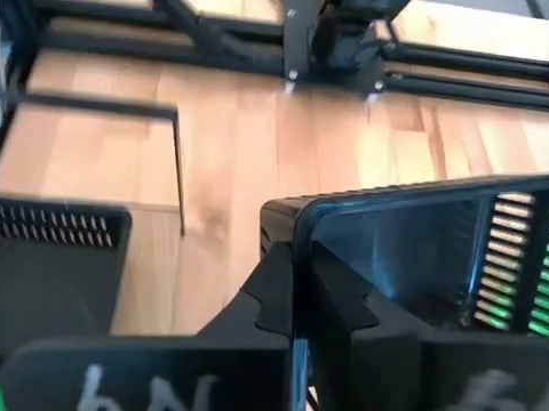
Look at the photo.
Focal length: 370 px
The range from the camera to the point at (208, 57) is 43.0 cm.
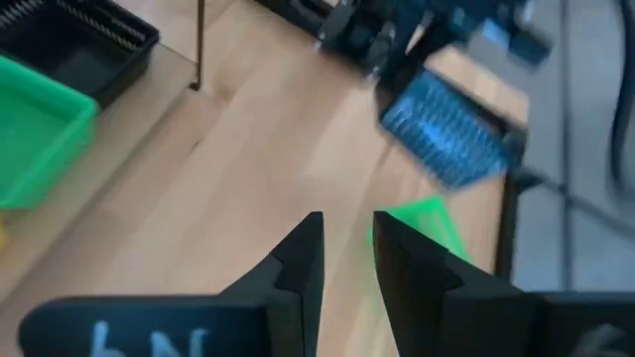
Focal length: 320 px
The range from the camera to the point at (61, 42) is 35.9 cm.
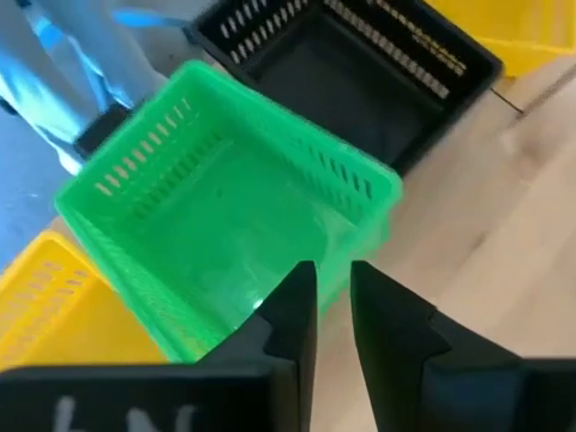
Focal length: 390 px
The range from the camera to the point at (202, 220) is 26.2 cm.
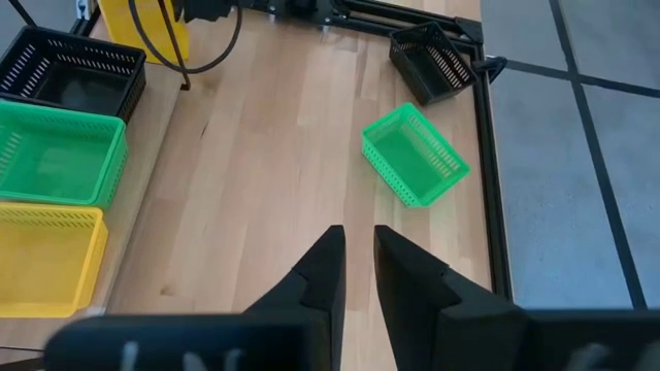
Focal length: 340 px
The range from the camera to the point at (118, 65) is 47.3 cm.
